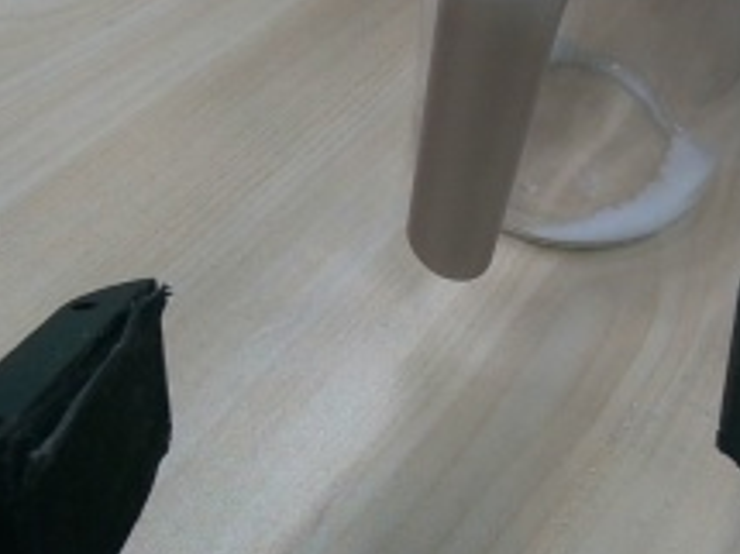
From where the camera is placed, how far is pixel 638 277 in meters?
0.176

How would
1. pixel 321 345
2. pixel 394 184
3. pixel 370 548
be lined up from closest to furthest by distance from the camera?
pixel 370 548, pixel 321 345, pixel 394 184

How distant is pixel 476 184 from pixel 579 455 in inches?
2.43

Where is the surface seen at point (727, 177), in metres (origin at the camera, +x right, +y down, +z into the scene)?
(0.096, -0.027, 0.196)

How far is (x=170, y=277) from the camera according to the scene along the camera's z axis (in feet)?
0.570

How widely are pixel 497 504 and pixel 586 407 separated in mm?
29

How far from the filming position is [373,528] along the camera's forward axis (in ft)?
0.461

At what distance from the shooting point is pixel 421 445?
151mm

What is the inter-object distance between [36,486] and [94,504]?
0.041 ft

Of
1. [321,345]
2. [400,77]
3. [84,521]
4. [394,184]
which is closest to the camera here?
[84,521]

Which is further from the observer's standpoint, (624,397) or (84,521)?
(624,397)

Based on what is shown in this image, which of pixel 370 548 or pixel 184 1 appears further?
pixel 184 1

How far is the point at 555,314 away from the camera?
17.0cm

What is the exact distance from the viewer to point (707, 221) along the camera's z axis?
187mm

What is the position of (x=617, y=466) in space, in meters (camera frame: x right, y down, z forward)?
(0.050, 0.038, 0.149)

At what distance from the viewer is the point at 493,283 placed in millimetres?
175

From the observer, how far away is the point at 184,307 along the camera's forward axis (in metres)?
0.169

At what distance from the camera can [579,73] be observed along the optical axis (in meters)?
0.143

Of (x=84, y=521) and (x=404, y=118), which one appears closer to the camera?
(x=84, y=521)

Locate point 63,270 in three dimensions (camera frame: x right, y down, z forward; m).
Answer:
(-0.071, -0.002, 0.174)

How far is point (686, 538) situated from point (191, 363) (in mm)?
105

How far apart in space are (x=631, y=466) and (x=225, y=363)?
86 mm

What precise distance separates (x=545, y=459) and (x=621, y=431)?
0.058 feet
